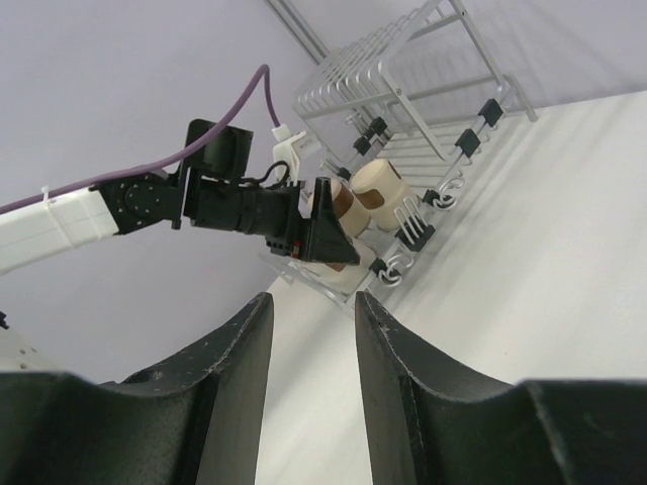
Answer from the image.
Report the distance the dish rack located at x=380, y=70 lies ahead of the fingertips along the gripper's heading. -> It's 384 mm.
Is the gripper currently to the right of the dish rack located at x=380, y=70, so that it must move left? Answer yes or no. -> No
